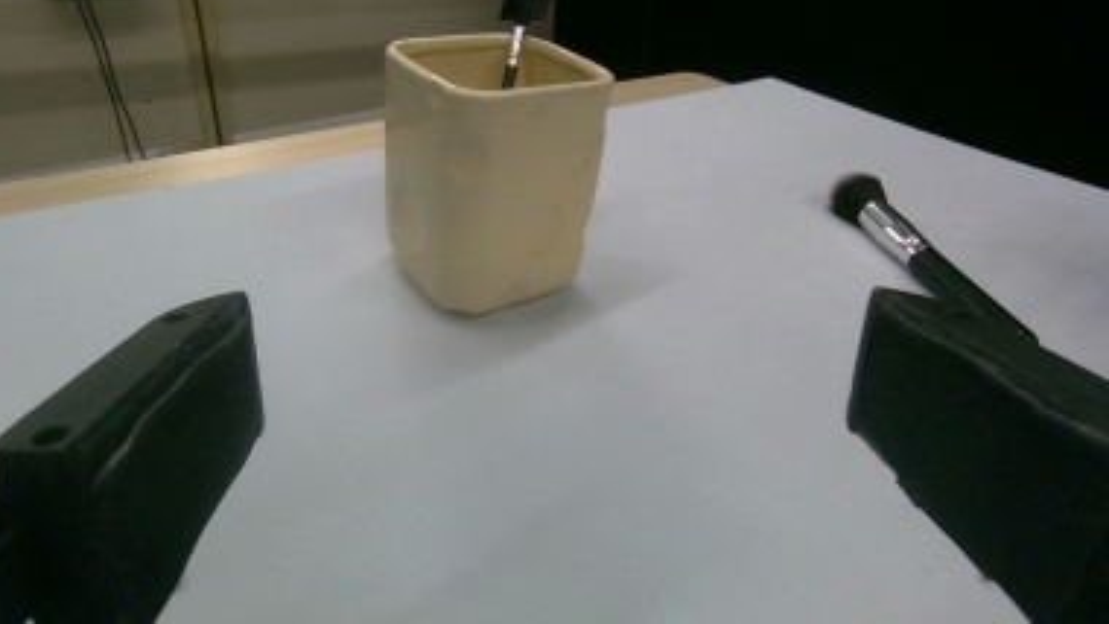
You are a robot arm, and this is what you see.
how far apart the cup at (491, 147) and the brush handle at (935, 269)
26.5 centimeters

